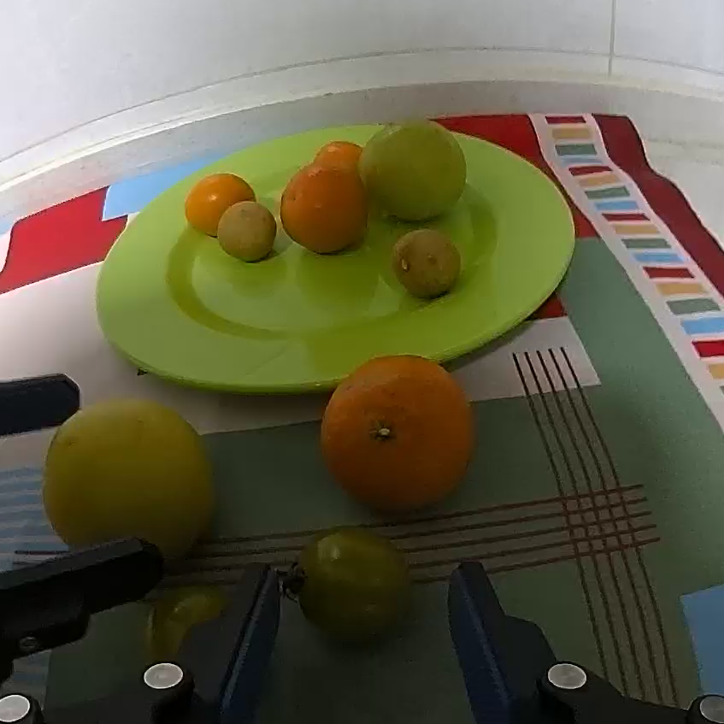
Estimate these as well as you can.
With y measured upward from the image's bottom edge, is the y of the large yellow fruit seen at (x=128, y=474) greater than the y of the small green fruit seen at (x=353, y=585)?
yes
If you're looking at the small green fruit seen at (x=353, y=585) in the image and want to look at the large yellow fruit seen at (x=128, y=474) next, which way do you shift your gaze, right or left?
left
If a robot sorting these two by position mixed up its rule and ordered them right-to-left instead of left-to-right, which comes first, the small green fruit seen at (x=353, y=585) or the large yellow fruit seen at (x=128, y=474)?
the small green fruit
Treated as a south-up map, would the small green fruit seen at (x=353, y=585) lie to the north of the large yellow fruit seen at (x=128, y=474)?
yes
